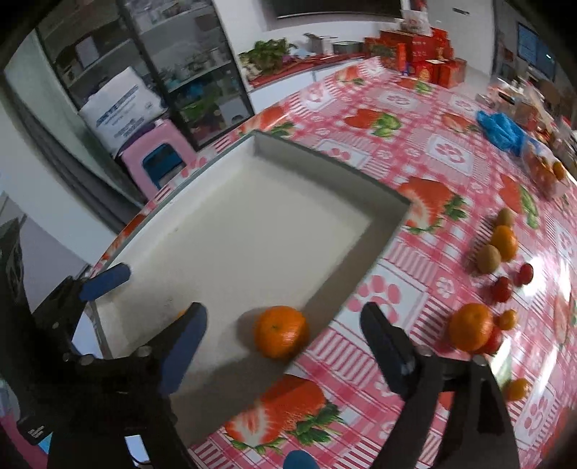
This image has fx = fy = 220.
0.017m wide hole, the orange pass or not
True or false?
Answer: false
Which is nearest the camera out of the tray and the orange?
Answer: the orange
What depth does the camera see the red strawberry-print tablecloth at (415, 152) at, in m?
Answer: 0.24m
